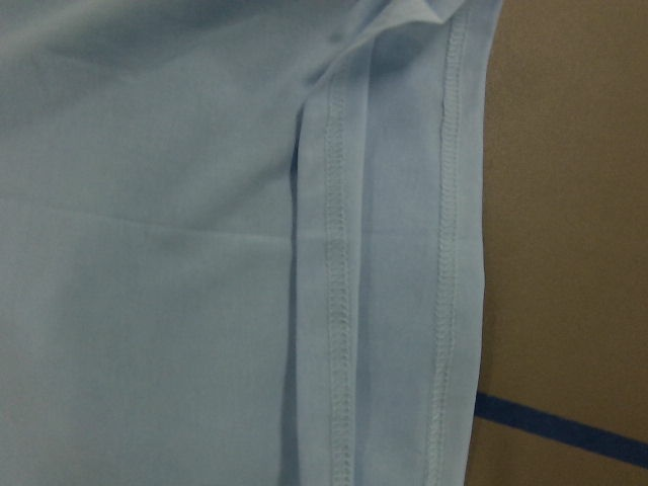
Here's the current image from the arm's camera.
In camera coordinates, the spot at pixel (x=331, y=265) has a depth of 7.3 inches.
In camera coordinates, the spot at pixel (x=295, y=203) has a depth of 7.4 inches.
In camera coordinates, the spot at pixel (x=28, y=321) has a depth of 6.7 inches.
